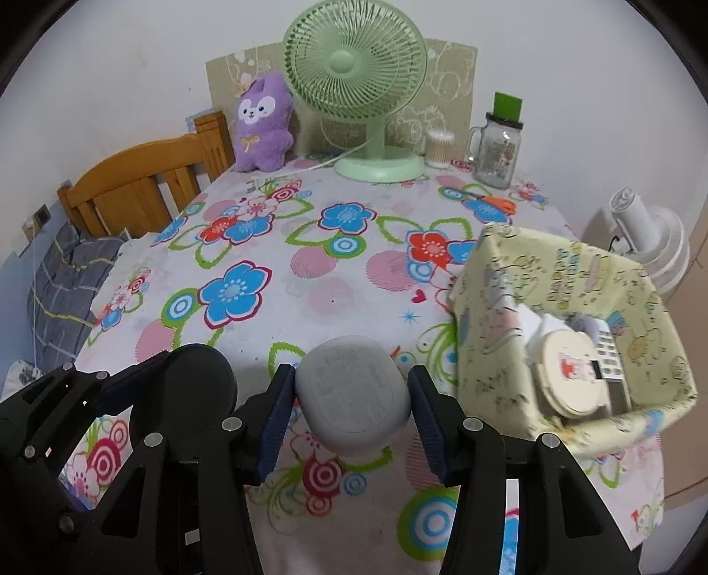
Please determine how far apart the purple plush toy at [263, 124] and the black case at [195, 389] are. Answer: 50.4 centimetres.
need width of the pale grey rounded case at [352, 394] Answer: 4.3 centimetres.
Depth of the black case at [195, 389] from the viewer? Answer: 11.9 centimetres.
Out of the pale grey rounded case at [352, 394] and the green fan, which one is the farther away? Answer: The green fan.
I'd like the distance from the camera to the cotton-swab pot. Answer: 44.8 centimetres.
